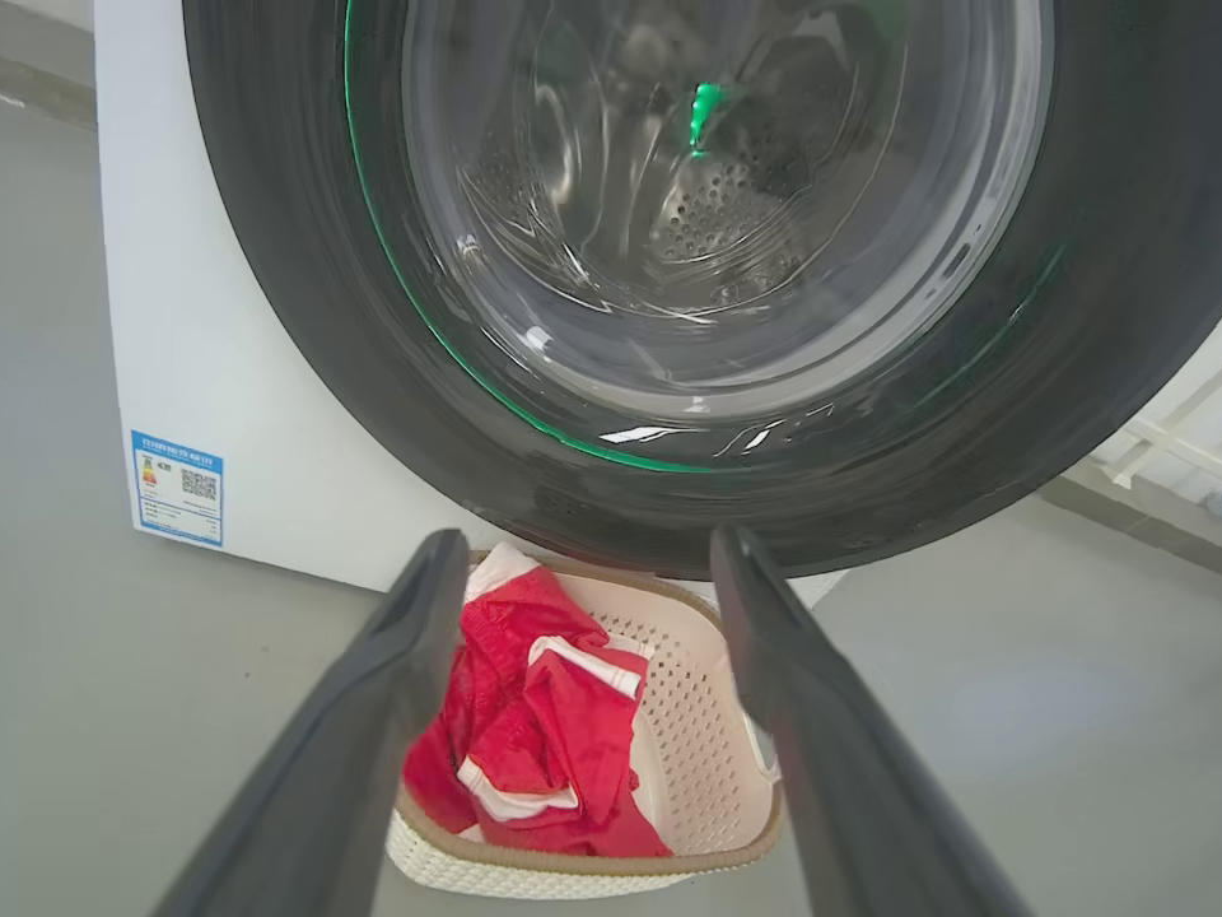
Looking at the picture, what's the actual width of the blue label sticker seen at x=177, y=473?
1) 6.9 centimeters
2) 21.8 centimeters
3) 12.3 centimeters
1
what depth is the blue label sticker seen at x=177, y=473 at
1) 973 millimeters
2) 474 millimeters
2
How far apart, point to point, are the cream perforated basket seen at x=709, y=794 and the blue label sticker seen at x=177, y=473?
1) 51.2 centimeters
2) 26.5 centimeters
1
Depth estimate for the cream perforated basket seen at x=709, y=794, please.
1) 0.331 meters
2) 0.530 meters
2
